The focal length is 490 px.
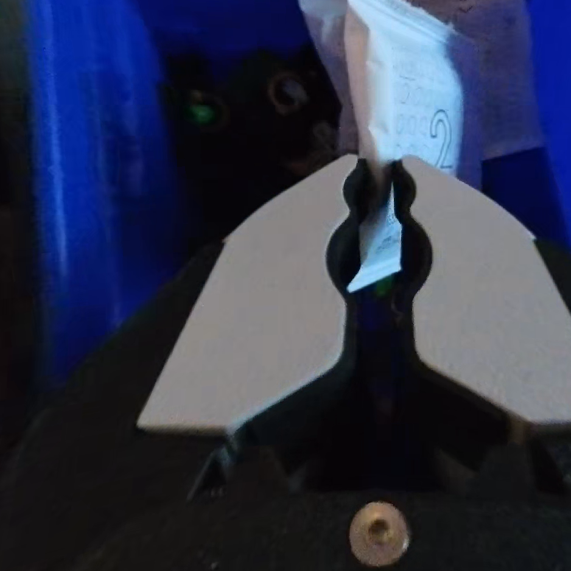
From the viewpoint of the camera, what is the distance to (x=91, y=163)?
14.8cm

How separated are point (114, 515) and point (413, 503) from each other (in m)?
0.034

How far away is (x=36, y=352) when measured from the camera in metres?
0.247

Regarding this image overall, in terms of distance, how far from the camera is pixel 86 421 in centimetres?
7.6

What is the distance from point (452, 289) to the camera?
8.2 centimetres

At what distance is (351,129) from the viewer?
8.28 inches

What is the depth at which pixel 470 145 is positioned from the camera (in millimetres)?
190

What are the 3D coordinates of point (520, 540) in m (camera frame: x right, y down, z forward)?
(0.024, 0.025, 0.051)

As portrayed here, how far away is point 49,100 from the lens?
132 mm

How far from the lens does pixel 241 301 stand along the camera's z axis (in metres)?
0.087

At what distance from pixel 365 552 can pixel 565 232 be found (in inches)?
8.78

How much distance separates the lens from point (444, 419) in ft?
0.237

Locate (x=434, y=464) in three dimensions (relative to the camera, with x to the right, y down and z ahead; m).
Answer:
(0.070, 0.077, 0.228)

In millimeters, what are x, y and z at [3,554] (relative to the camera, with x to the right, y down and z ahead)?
(-28, 27, 65)
